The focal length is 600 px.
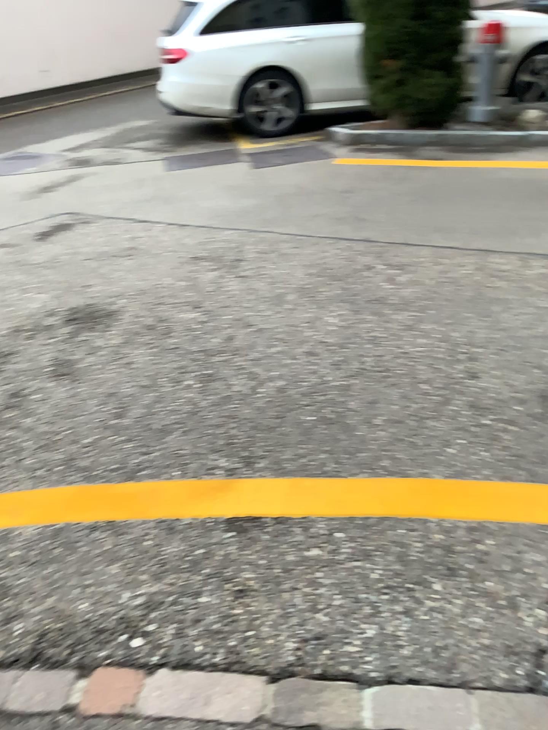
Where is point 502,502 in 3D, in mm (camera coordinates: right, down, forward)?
(655, 413, 1720)

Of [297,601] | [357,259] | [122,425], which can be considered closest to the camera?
[297,601]

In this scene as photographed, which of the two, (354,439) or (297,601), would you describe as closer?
(297,601)

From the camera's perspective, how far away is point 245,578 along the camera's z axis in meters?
1.59

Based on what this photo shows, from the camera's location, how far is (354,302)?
2852mm

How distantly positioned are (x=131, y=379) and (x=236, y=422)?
22.4 inches

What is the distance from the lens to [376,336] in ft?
8.41

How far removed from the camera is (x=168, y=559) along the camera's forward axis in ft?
5.48

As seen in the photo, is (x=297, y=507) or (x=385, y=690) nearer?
(x=385, y=690)

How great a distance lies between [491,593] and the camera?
148 centimetres

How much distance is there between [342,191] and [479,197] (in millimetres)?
962

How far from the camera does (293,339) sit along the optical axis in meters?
2.62

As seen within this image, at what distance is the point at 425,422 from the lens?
206 centimetres

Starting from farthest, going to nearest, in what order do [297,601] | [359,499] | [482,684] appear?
[359,499], [297,601], [482,684]

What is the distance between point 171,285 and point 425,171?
8.04 ft

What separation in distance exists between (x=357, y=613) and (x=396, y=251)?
7.43 feet

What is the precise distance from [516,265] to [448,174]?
1.78 metres

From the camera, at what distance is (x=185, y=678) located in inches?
53.4

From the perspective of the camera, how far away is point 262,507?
1793 mm

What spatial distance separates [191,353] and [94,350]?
18.5 inches

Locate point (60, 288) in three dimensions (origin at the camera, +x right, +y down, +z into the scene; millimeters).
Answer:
(-1205, -392, 3416)

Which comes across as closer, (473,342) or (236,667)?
(236,667)

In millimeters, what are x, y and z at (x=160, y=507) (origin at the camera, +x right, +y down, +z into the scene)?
(-343, 458, 1834)
